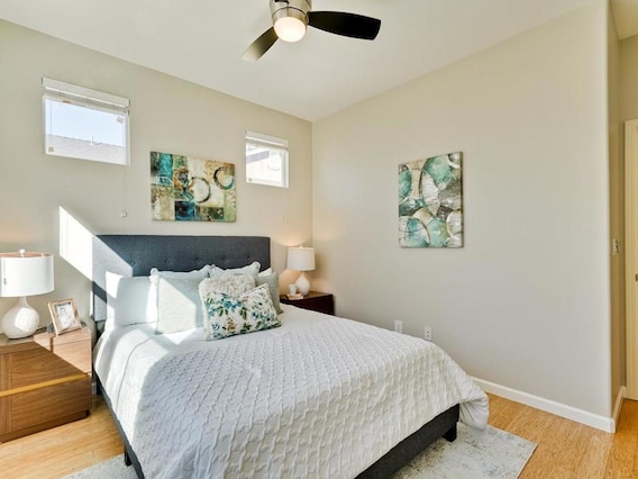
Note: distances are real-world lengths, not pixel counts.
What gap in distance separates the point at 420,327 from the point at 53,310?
3027 millimetres

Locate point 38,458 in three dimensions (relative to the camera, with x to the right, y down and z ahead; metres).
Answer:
(-1.65, 1.29, 1.97)

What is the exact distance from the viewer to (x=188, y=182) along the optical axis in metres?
3.25

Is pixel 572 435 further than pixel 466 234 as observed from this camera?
No

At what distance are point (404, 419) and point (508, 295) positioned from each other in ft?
5.01

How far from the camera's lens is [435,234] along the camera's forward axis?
10.2 feet

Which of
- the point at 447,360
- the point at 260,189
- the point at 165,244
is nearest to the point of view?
the point at 447,360

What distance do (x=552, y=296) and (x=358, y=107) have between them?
2.66m

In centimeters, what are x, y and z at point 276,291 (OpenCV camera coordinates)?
(-37, 46, 296)

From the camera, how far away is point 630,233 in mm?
2685

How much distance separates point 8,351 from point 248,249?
79.4 inches

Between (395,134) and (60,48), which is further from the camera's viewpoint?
(395,134)

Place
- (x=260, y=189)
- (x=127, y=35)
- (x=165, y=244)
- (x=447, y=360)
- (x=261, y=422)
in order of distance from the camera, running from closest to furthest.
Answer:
(x=261, y=422), (x=447, y=360), (x=127, y=35), (x=165, y=244), (x=260, y=189)

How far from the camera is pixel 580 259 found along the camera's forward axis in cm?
234

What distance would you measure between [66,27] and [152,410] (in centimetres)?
275

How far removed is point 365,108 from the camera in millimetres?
3748

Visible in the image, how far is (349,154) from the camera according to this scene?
12.9 ft

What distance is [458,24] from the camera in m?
2.45

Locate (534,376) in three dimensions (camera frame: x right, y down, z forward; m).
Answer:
(1.64, 1.04, 2.57)

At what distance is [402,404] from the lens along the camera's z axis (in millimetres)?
1752

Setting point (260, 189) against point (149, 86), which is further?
point (260, 189)

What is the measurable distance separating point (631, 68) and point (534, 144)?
1.05 m

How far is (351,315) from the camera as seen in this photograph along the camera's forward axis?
3.91m
